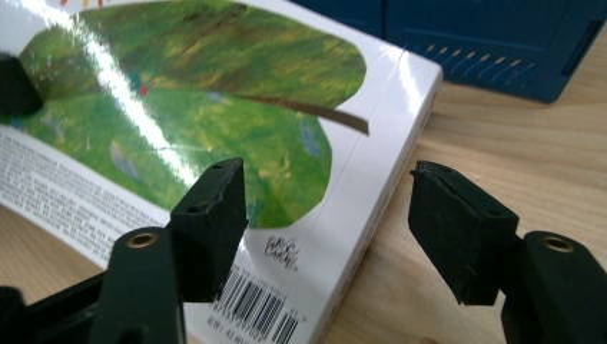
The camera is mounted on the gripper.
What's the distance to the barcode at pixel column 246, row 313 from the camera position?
around 10.5 centimetres
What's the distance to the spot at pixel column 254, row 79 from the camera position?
around 11.0 centimetres
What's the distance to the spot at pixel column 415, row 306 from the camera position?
around 11.1 centimetres
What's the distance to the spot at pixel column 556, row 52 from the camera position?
around 12.7 centimetres
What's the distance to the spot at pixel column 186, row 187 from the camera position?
around 10.3 centimetres
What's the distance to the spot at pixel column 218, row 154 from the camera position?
around 10.5 centimetres
